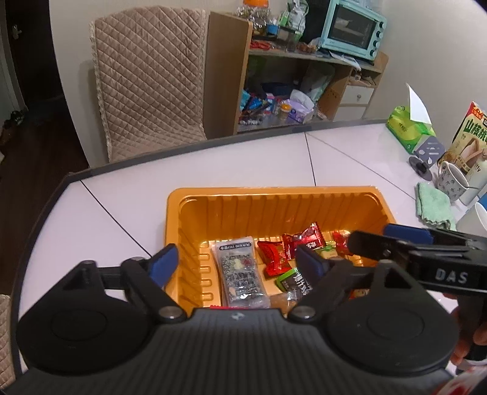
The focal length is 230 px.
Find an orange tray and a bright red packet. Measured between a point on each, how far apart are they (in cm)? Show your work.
Orange tray: at (203, 217), depth ≈ 25.0 cm
Bright red packet: at (278, 265), depth ≈ 24.5 cm
Offset across the image ≈ 10.0 cm
Depth offset = 25.0 − 24.5 = 0.5 cm
Distance = √(offset across the image² + depth offset²) = √(10.0² + 0.5²) = 10.0 cm
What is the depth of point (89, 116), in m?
0.959
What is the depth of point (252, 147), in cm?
40.3
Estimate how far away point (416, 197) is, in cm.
38.4
